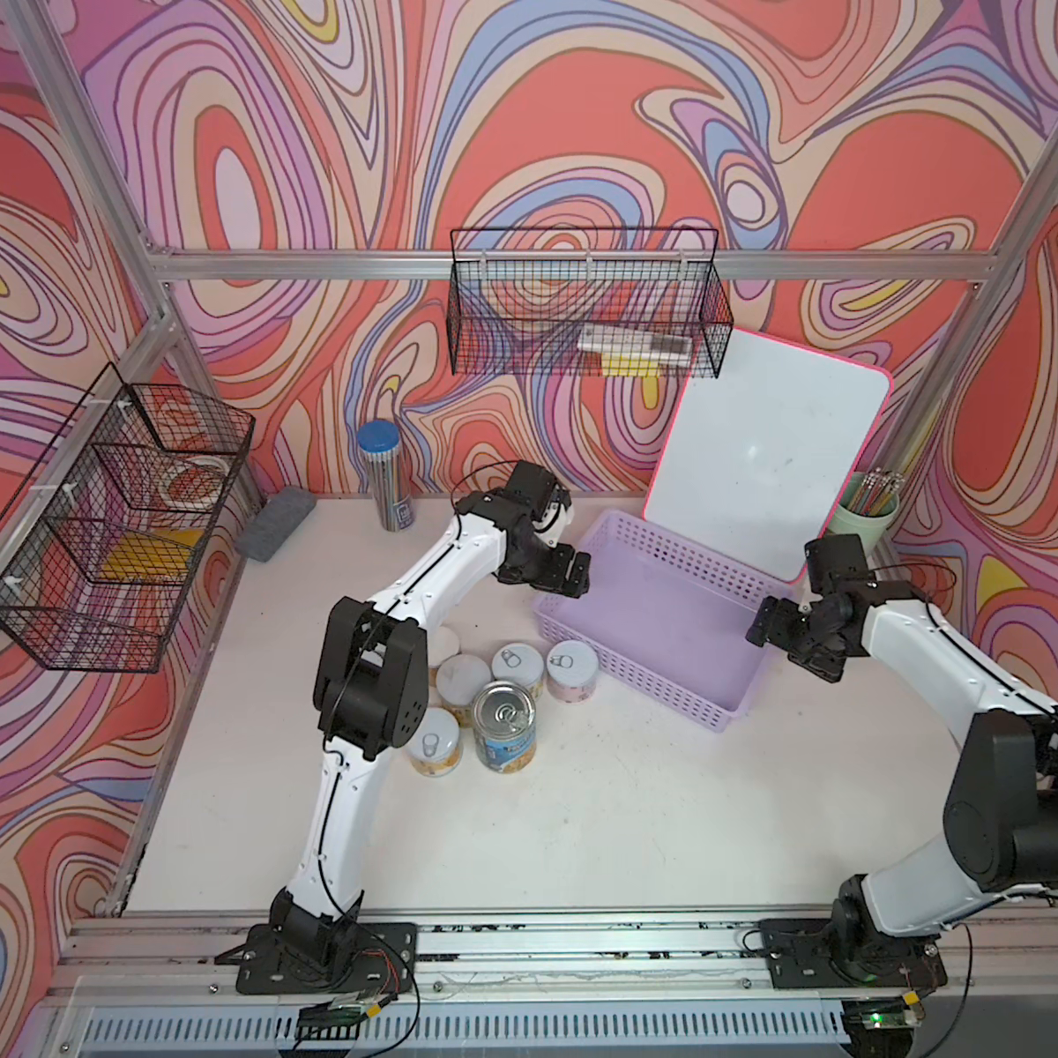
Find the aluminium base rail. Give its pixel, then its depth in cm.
(477, 989), 73.4 cm
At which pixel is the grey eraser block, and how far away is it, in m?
(271, 528), 1.150 m
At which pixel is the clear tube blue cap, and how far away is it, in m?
(380, 445), 1.030 m
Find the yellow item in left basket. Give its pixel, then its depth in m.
(149, 554), 0.726 m
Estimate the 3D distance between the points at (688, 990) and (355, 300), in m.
1.014
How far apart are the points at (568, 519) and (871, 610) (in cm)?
42.4
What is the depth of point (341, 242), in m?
0.908
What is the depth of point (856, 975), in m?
0.714
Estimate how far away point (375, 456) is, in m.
1.038
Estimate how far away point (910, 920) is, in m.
0.599
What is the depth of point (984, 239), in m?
0.898
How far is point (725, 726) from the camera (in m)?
0.925
